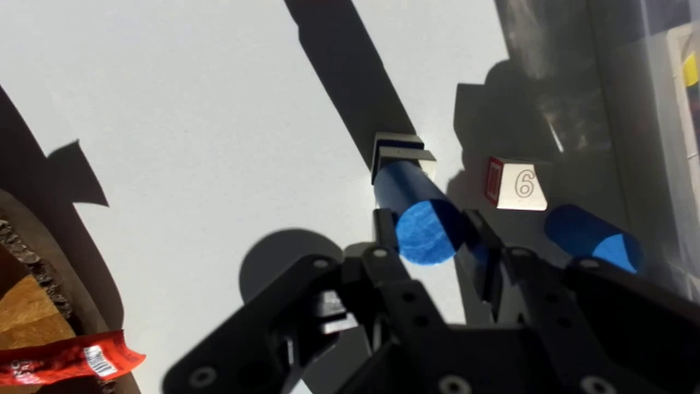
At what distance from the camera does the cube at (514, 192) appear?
Its depth is about 0.246 m.

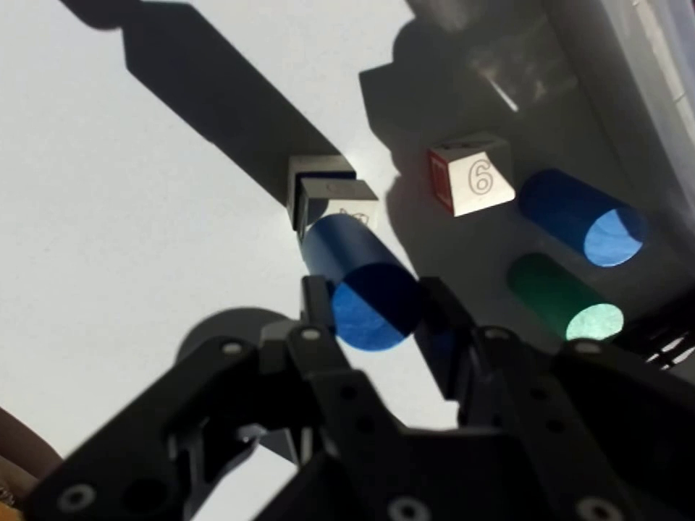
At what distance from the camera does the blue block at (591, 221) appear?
Its depth is about 0.235 m.

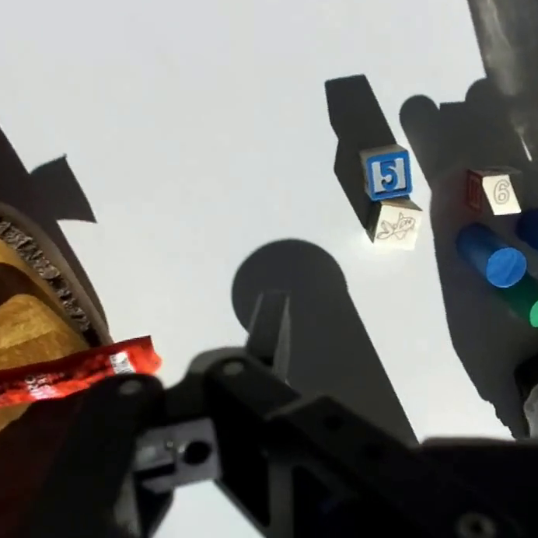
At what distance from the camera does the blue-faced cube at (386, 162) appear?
Its depth is about 0.381 m.

